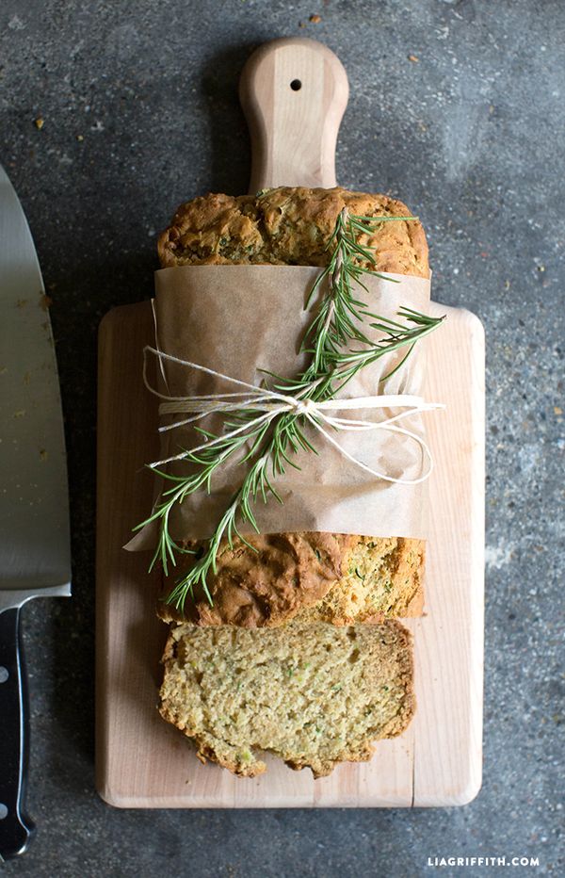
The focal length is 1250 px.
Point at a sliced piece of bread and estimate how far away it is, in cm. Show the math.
Pixel: (288, 692)
Edge pixels: (162, 694), (412, 689)
Size in pixels = sqrt((412 - 162)^2 + (694 - 689)^2) = 250 px
True size ≈ 11.5 cm
Depth = focal length * true size / size in pixels = 1250 * 11.5 / 250 = 57.5 cm
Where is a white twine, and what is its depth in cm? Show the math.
Pixel: (287, 404)
Edge pixels: (149, 390), (428, 447)
Size in pixels = sqrt((428 - 149)^2 + (447 - 390)^2) = 285 px
True size ≈ 11.7 cm
Depth = focal length * true size / size in pixels = 1250 * 11.7 / 285 = 51.3 cm
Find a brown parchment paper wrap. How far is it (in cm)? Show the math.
Pixel: (270, 342)
Edge pixels: (183, 268), (414, 537)
Size in pixels = sqrt((414 - 183)^2 + (537 - 268)^2) = 355 px
True size ≈ 14.7 cm
Depth = focal length * true size / size in pixels = 1250 * 14.7 / 355 = 51.8 cm
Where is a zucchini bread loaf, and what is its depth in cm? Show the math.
Pixel: (298, 556)
Edge pixels: (286, 186), (313, 620)
Size in pixels = sqrt((313 - 286)^2 + (620 - 186)^2) = 435 px
True size ≈ 18.4 cm
Depth = focal length * true size / size in pixels = 1250 * 18.4 / 435 = 52.9 cm
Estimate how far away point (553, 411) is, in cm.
64.7
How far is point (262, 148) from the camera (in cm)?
60.3
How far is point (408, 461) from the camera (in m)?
0.526
